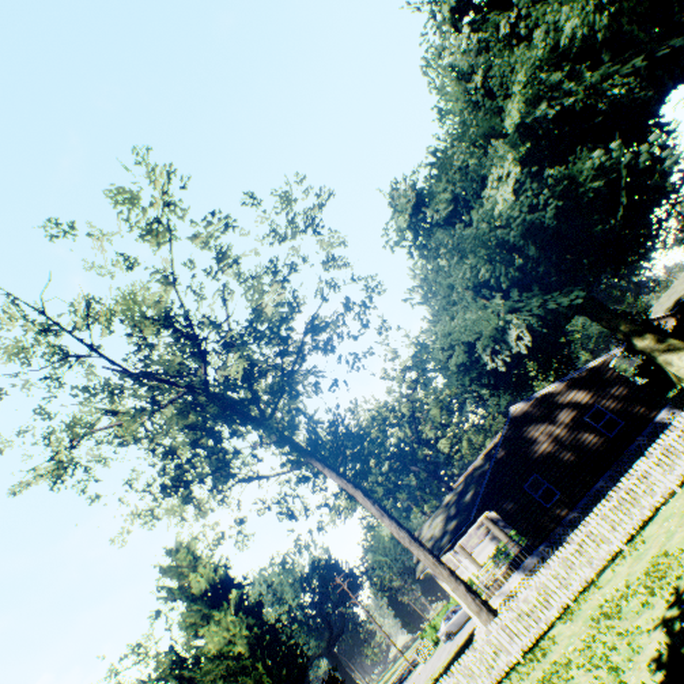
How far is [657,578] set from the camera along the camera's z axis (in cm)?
965

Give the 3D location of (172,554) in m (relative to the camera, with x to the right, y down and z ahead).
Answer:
(-10.81, 13.51, 26.53)

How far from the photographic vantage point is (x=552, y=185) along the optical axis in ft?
89.8

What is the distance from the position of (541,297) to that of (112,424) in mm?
27334

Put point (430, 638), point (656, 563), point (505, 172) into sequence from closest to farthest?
point (656, 563), point (505, 172), point (430, 638)

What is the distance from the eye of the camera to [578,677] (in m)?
9.23

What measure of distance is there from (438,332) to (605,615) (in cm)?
2631

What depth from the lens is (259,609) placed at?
79.0 ft

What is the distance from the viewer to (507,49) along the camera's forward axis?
3444 cm

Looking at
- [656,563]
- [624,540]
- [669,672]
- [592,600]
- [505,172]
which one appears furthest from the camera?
[505,172]

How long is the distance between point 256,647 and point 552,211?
29.5m

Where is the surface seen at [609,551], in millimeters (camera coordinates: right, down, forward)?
(8736, 6860, 13805)

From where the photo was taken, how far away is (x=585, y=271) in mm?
27684

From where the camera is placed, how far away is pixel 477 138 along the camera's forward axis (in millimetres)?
30873

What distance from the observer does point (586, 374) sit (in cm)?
2434

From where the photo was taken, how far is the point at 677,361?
30412 mm

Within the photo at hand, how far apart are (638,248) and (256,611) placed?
34902 millimetres

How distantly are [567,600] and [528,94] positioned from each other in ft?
87.3

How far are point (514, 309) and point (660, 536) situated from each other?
73.8ft

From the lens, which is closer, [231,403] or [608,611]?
[608,611]

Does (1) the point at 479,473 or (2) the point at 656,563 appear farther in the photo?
(1) the point at 479,473

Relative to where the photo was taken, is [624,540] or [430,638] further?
[430,638]

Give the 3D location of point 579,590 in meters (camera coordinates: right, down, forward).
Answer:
(8.06, 8.46, 14.23)
